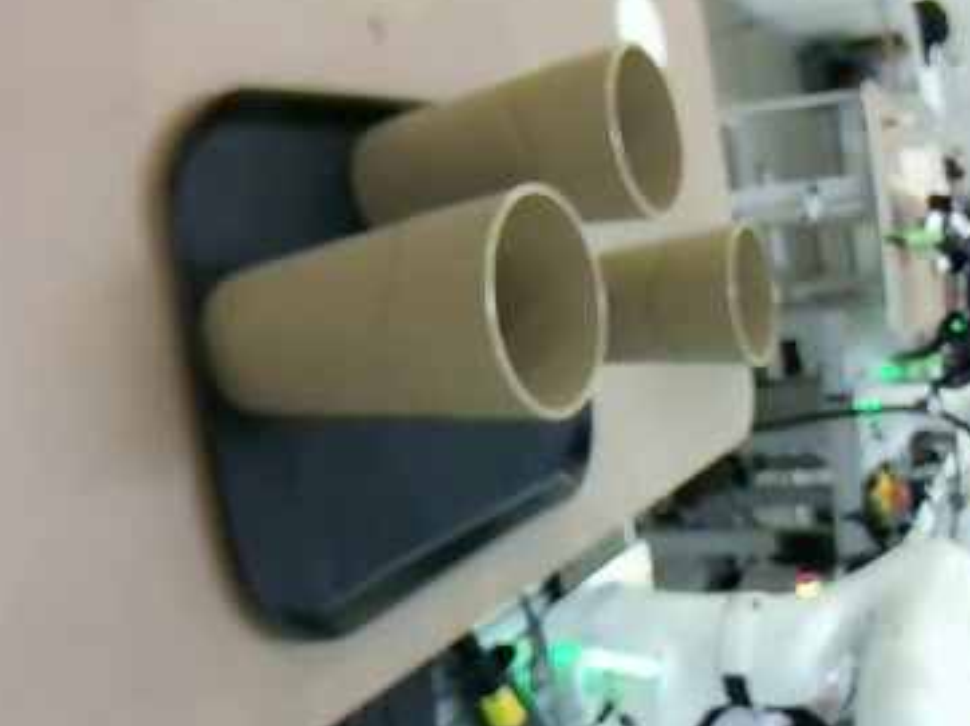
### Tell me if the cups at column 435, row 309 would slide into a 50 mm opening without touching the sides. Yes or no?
no

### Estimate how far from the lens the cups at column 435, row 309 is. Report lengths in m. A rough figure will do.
0.33 m

